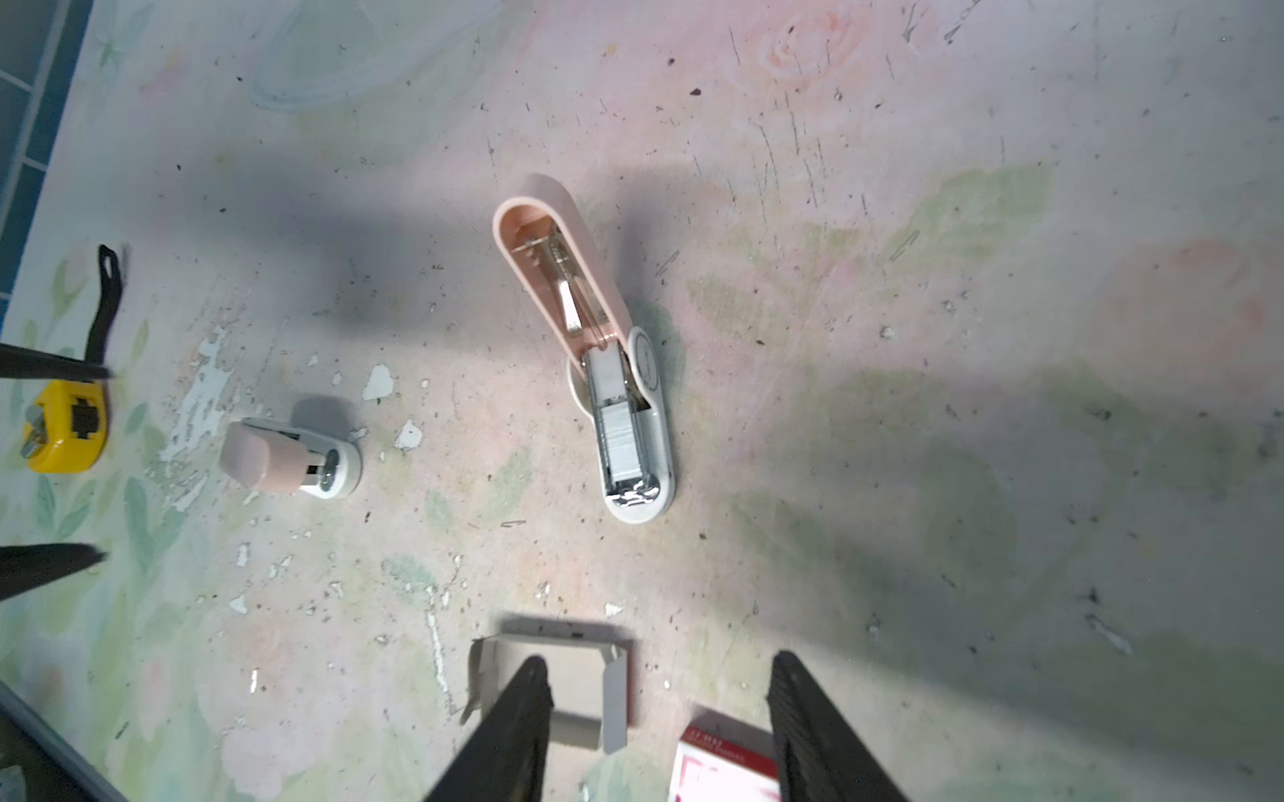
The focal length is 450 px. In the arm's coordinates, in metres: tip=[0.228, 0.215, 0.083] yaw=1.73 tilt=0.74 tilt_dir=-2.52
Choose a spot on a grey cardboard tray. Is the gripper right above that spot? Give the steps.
Grey cardboard tray: pixel (610, 695)
Where the gripper would land: (724, 607)
Error right in the image: about -0.038 m
Error up in the image: about -0.027 m
Image right, in the arm's axes = (cos(yaw), sin(yaw)) = (cos(1.73), sin(1.73)) = (-0.159, 0.987)
Image up, in the arm's axes = (-sin(yaw), cos(yaw)) = (-0.987, -0.159)
Move = error right * image right + error up * image up = -0.038 * (-0.159, 0.987) + (-0.027) * (-0.987, -0.159) = (0.033, -0.033) m
New position = tip + move = (0.228, 0.215) + (0.033, -0.033) = (0.261, 0.182) m
Distance to move = sqrt(0.033^2 + (-0.033)^2) = 0.047 m
Lined up (within 0.02 m)? 0.047 >= 0.02, so no
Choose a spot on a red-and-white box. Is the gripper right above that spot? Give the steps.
Red-and-white box: pixel (722, 764)
Where the gripper would land: (724, 607)
Error right in the image: about 0.001 m
Error up in the image: about -0.041 m
Image right, in the arm's axes = (cos(yaw), sin(yaw)) = (cos(1.73), sin(1.73)) = (-0.159, 0.987)
Image up, in the arm's axes = (-sin(yaw), cos(yaw)) = (-0.987, -0.159)
Move = error right * image right + error up * image up = 0.001 * (-0.159, 0.987) + (-0.041) * (-0.987, -0.159) = (0.040, 0.008) m
New position = tip + move = (0.228, 0.215) + (0.040, 0.008) = (0.268, 0.223) m
Distance to move = sqrt(0.040^2 + 0.008^2) = 0.041 m
Lined up (within 0.02 m)? 0.041 >= 0.02, so no
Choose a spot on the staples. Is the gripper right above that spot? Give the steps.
Staples: pixel (620, 434)
Where the gripper would land: (724, 607)
Error right in the image: about -0.032 m
Error up in the image: about 0.057 m
Image right, in the arm's axes = (cos(yaw), sin(yaw)) = (cos(1.73), sin(1.73)) = (-0.159, 0.987)
Image up, in the arm's axes = (-sin(yaw), cos(yaw)) = (-0.987, -0.159)
Move = error right * image right + error up * image up = -0.032 * (-0.159, 0.987) + 0.057 * (-0.987, -0.159) = (-0.051, -0.041) m
New position = tip + move = (0.228, 0.215) + (-0.051, -0.041) = (0.177, 0.174) m
Distance to move = sqrt((-0.051)^2 + (-0.041)^2) = 0.065 m
Lined up (within 0.02 m)? 0.065 >= 0.02, so no
